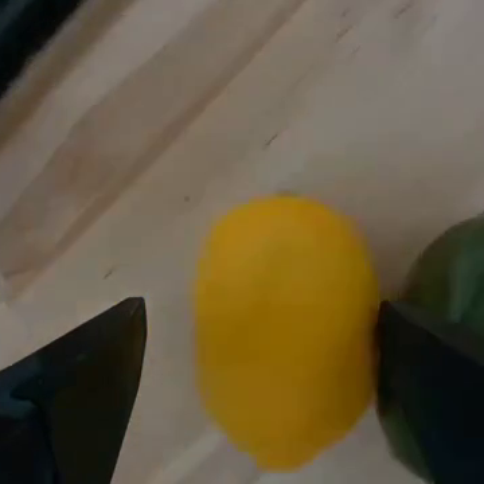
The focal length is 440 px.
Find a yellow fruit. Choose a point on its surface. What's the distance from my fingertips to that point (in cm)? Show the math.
Where the fingertips would meet: at (270, 322), depth ≈ 11.0 cm
Yellow fruit: at (285, 291), depth ≈ 11.1 cm
Ahead = object depth − fingertip depth = 11.1 − 11.0 = 0.1 cm
Right of the fingertips ≈ 0.4 cm
Down from the fingertips ≈ -0.8 cm
Total distance = √(ahead² + right² + down²) = √(0.1² + 0.4² + (-0.8)²) = 0.9 cm
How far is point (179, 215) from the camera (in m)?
0.162
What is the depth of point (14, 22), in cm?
15.9
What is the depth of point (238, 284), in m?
0.114
